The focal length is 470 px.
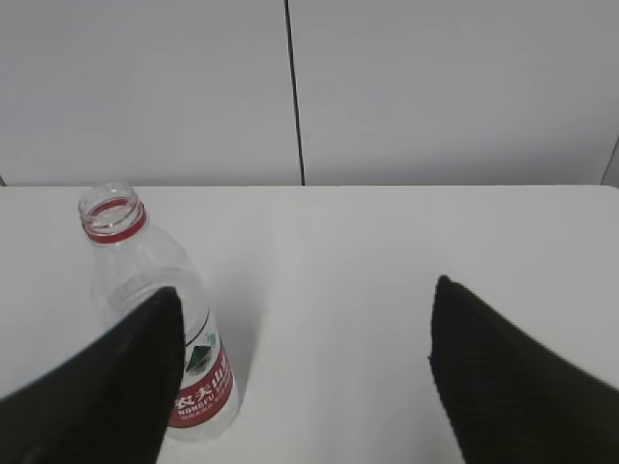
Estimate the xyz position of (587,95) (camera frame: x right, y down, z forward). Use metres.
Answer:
(0.300, -0.130, 0.521)

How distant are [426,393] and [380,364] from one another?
0.043 metres

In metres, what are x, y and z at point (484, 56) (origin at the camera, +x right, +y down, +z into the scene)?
(0.177, -0.163, 0.492)

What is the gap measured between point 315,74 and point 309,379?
12.21 inches

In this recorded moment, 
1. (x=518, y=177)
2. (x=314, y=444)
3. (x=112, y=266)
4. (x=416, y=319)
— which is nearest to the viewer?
(x=112, y=266)

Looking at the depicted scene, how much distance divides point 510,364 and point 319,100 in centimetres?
47.6

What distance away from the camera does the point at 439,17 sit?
46.6 centimetres

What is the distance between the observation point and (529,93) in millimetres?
519

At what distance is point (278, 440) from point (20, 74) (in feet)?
1.553

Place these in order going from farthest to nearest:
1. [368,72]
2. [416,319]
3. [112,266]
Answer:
[368,72], [416,319], [112,266]

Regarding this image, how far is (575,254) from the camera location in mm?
481

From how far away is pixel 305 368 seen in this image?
0.407 m

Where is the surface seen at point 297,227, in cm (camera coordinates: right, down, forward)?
(-1.6, 1.5, 53.8)

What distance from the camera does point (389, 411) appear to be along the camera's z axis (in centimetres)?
37.6

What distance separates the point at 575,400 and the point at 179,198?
1.843 feet

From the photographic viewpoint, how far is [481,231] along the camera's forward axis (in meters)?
0.515

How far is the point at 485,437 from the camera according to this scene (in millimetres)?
90

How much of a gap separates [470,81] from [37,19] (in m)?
0.454

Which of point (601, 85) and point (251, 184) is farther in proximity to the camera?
point (251, 184)

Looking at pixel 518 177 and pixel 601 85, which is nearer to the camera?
pixel 601 85

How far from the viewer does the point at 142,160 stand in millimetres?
606

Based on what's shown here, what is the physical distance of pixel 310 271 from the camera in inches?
19.25

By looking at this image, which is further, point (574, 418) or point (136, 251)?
point (136, 251)
